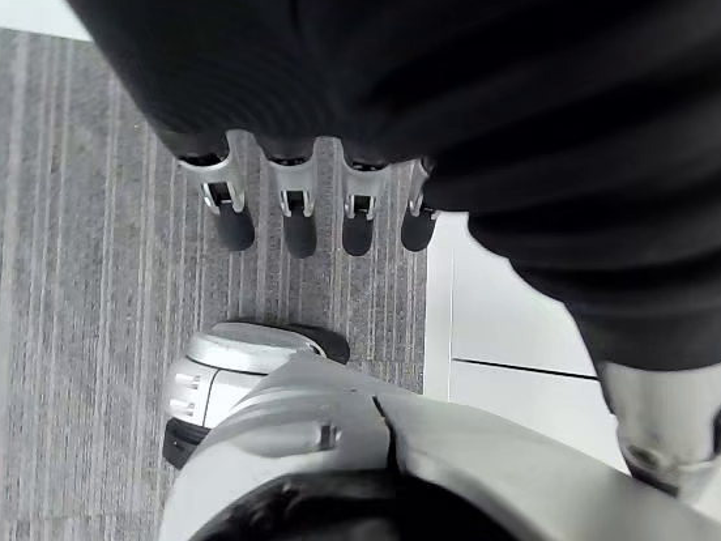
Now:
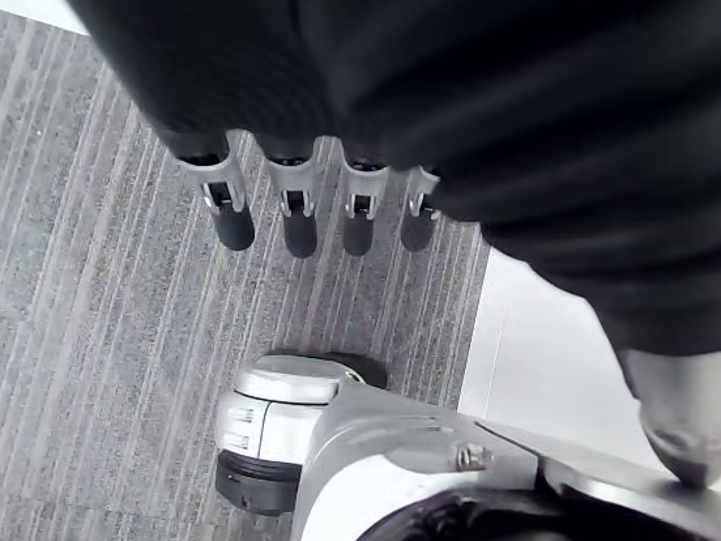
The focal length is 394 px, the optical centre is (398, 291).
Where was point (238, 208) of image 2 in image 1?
on the gripper
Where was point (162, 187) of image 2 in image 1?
[72, 172]
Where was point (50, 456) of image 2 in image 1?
[11, 474]
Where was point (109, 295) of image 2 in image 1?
[37, 297]
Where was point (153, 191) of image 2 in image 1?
[62, 178]
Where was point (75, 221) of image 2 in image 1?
out of view
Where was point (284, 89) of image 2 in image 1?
on the gripper
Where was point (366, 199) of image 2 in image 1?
on the gripper
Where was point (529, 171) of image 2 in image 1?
on the gripper
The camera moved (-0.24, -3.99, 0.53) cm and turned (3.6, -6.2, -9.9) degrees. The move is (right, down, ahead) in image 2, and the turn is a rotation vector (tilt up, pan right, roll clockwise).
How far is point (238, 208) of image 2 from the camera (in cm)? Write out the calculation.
Match in image 1: it moves with the camera, so can't triangulate
Estimated depth ≈ 15.8 cm
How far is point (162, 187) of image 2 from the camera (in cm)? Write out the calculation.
Match in image 1: (72, 172)
Lens distortion: small
Corrected for the turn = (72, 172) rotated by (-3.6, 6.2, 9.9) degrees = (164, 161)
Parallax in y = 161 − 187 = -26 px
Pixels from centre = 161 − 291 = -130 px
Depth = (focal length × move down − pixels from centre × move ahead) / parallax = (394 × (-3.99) − (-130) × 0.53) / (-26) = (-1572.06 − (-68.9)) / (-26) = -1503.16 / (-26) = 57.8 cm
